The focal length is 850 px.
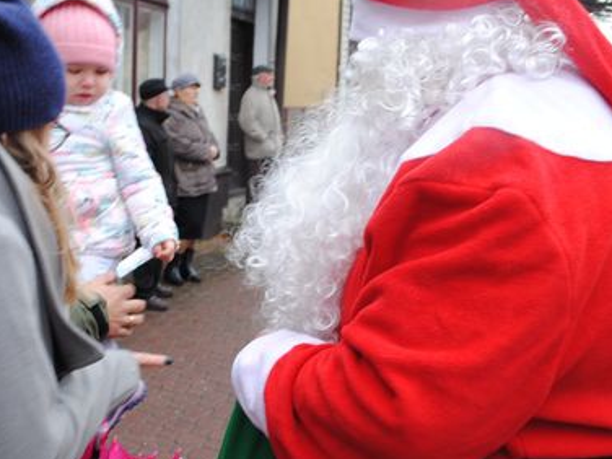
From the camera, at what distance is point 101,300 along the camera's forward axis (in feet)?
6.16

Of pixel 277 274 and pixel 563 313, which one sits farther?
pixel 277 274

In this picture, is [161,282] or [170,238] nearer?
[170,238]

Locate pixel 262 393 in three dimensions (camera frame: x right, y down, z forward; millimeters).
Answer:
(-74, 279, 1444)

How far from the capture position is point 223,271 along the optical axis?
29.4ft

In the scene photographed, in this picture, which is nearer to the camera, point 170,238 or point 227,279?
point 170,238

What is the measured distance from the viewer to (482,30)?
1.47 metres

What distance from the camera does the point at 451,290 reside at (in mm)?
1248

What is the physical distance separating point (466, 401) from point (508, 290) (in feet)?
0.55

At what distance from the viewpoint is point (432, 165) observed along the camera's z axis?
131cm

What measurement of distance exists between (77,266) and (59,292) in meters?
0.25

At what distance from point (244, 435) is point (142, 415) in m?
3.43

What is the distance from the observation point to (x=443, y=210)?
4.23ft

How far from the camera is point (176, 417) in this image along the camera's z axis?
4889 mm

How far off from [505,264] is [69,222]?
0.95 m

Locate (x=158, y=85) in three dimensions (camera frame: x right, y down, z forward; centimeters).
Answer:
(-126, -123, 723)

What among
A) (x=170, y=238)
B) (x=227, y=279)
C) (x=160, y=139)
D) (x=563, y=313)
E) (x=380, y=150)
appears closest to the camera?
(x=563, y=313)

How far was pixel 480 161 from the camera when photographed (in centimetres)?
128

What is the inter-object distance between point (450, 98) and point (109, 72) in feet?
5.70

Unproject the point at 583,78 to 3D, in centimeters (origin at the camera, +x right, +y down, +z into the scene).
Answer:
(47, -26, 150)

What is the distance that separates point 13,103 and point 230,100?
10.2 metres

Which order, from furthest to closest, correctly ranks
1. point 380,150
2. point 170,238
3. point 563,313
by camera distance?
point 170,238
point 380,150
point 563,313

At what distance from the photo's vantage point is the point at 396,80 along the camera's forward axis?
1.52 metres
